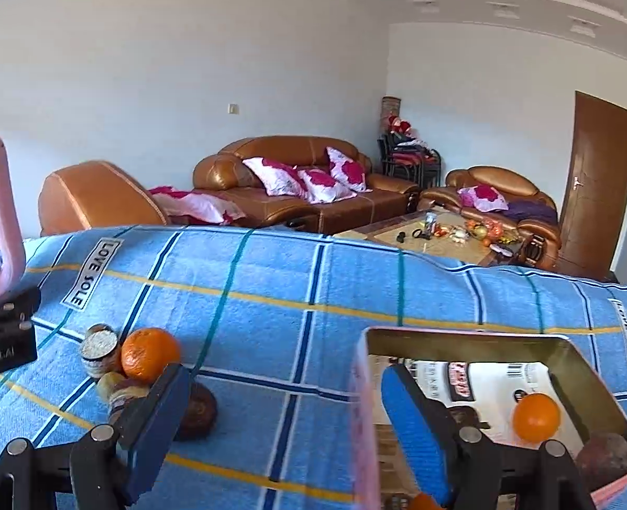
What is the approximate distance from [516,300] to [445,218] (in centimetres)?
189.2

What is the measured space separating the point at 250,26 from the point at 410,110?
2496mm

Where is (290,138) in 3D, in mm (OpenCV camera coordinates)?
(-188, -1059, 2790)

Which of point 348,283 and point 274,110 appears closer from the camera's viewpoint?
point 348,283

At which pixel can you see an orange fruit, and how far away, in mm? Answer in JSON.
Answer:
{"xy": [535, 417], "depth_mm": 161}

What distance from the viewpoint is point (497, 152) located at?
133.75 inches

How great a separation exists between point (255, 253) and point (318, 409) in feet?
0.537

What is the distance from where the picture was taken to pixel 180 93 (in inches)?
81.45

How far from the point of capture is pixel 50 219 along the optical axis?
1.127m

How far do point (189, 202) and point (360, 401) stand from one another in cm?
131.7

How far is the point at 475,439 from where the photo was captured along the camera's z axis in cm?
6.6

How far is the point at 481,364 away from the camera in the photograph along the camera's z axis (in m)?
0.234

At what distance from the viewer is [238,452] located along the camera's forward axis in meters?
0.160

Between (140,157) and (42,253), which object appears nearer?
(42,253)

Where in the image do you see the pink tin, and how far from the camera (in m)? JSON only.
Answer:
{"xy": [463, 340], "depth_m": 0.224}

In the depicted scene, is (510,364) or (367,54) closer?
(510,364)

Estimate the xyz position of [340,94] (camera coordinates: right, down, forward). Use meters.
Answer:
(0.346, -1.860, 3.402)

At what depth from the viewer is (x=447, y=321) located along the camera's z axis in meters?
0.264

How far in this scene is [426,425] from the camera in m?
0.073
